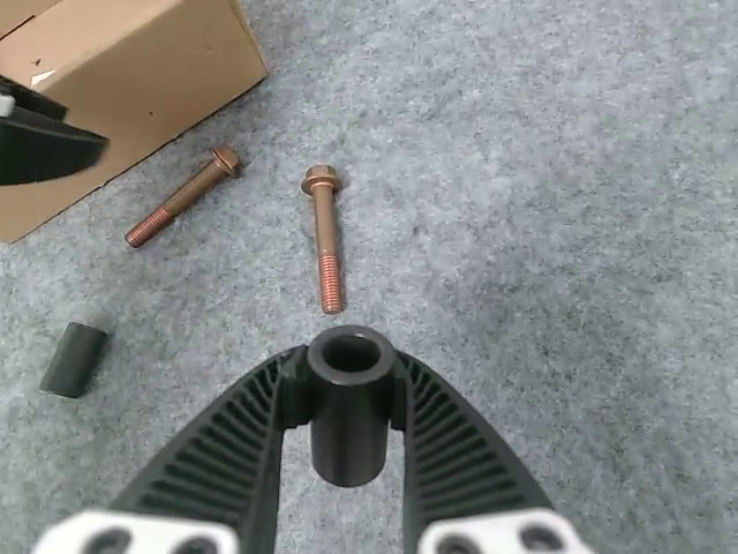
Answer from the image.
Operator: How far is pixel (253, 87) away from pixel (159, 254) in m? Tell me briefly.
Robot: The actual distance between pixel (253, 87) and pixel (159, 254) is close to 0.111 m.
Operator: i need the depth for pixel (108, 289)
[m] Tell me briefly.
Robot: Relative to the camera, pixel (108, 289) sits at a depth of 0.273 m.
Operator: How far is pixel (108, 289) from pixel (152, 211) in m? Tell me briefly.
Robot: Taking depth into account, pixel (108, 289) and pixel (152, 211) are 0.046 m apart.
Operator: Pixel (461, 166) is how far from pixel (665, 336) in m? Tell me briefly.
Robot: Between pixel (665, 336) and pixel (461, 166), the distance is 0.115 m.
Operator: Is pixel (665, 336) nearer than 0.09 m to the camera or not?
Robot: No
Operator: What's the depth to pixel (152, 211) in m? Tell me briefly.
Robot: Looking through the camera, pixel (152, 211) is about 0.277 m away.
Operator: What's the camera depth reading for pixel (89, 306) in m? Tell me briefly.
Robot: Pixel (89, 306) appears at a camera distance of 0.272 m.
